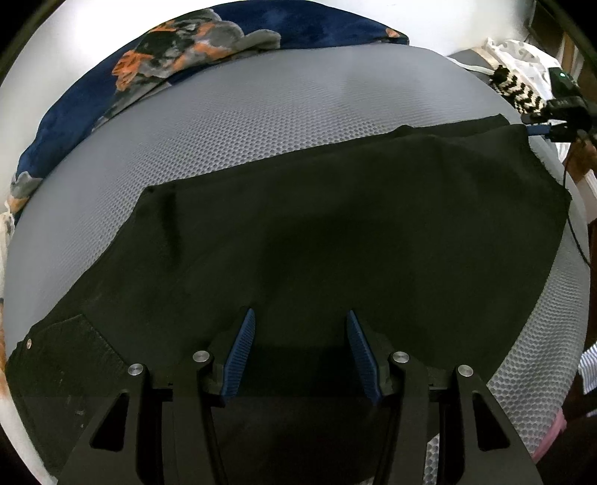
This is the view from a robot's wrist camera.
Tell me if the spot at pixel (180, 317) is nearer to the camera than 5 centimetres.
Nope
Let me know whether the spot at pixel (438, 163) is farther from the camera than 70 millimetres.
Yep
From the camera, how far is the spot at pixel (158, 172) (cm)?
Roughly 18 centimetres
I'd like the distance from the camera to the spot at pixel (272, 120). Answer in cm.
Roughly 20 centimetres
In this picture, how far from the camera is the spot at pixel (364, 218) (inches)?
Roughly 6 inches
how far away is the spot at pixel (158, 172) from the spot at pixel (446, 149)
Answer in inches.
Roughly 11 inches
